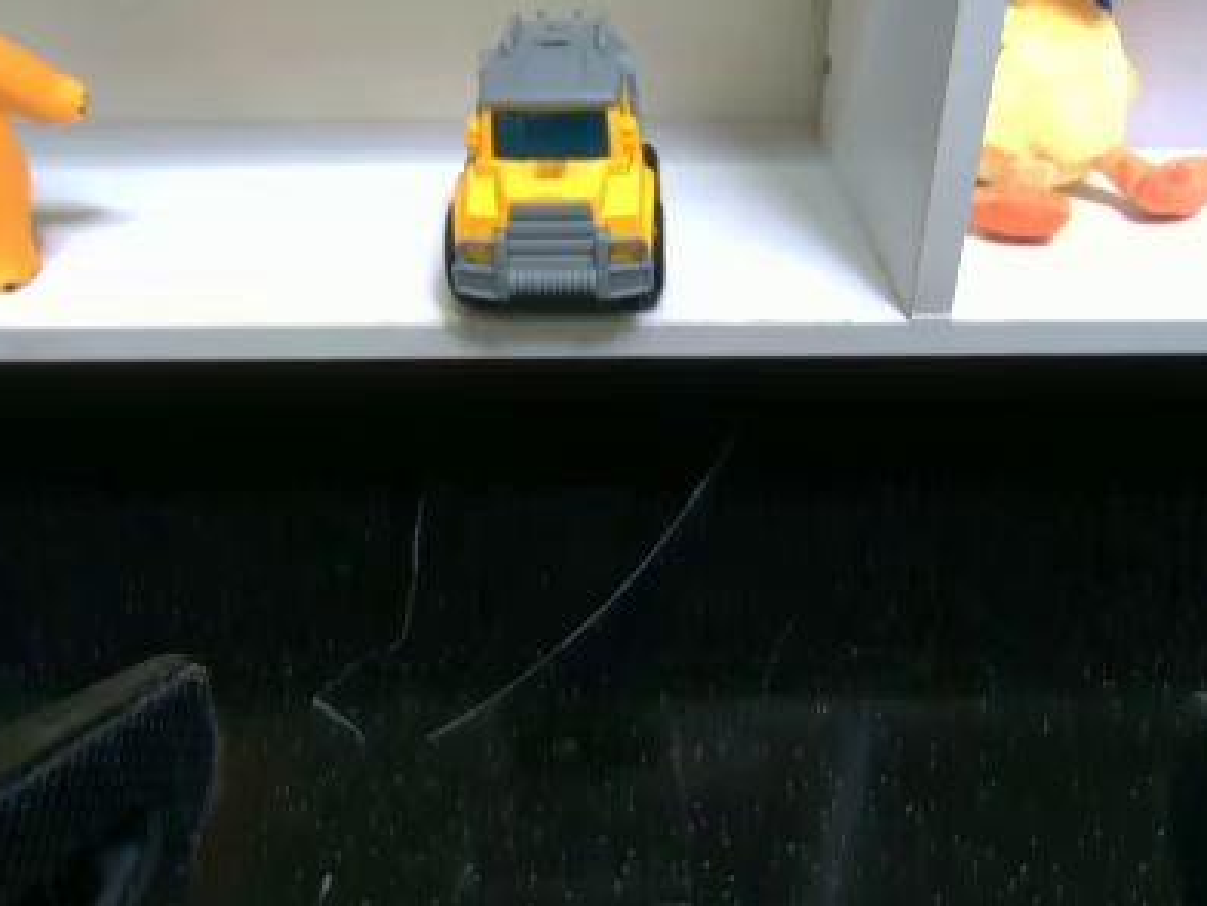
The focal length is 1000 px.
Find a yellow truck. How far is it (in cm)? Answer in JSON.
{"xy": [560, 161], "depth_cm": 28.2}
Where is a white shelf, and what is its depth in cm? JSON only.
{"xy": [231, 339], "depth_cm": 29.6}
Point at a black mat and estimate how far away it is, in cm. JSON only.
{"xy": [692, 615], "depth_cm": 32.4}
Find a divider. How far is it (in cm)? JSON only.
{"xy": [910, 90], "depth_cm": 29.0}
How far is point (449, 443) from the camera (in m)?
0.40
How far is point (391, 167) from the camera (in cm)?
40.5
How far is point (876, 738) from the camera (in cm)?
28.2
